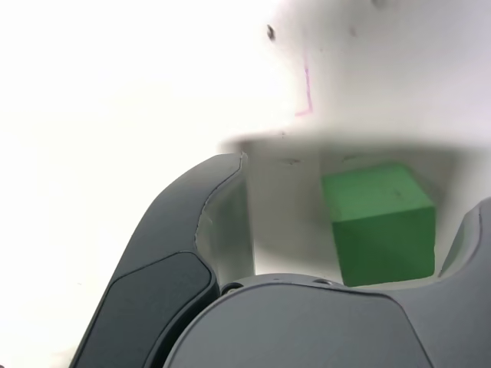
Let me know the length of the green cube @ <382, 215>. I need it in cm. Number only. 5.3
Width of the green cube @ <382, 215> please. I need it in cm. Number only. 3.7
What's the depth of the green cube @ <382, 215> in this frame, in cm? Number only. 11.1
